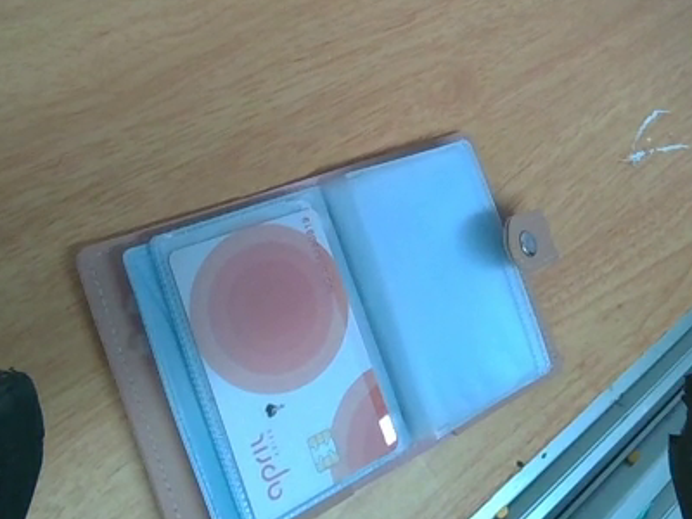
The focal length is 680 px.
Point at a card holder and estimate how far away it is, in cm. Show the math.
Position in the image: (452, 282)
Endpoints: (131, 420), (524, 287)
Size in the image = √((524 - 131)² + (420 - 287)²) = 415 px
True size ≈ 14.5 cm
Distance = focal length × true size / size in the image = 680 × 14.5 / 415 = 23.8 cm
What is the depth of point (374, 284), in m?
0.236
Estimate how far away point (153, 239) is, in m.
0.205
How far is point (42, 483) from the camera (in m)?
0.187
